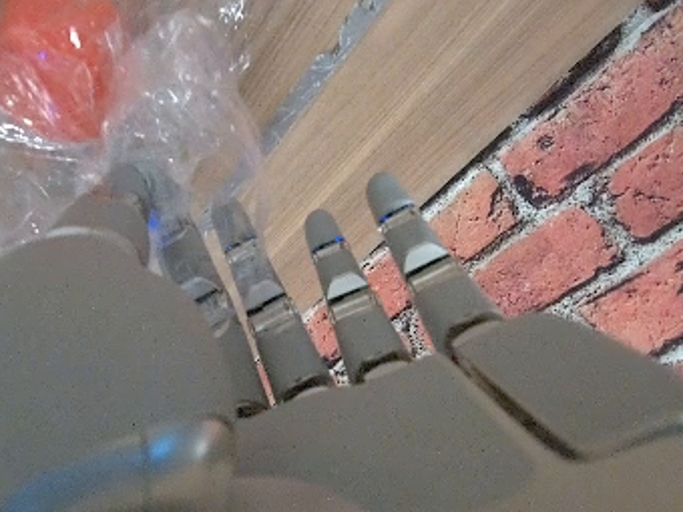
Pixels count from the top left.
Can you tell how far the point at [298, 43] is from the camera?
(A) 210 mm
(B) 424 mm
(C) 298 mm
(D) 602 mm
(A)
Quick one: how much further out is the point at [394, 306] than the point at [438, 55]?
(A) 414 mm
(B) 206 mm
(B)
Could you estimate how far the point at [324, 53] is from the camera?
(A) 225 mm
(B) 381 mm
(A)
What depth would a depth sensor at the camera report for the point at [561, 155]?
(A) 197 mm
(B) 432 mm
(B)
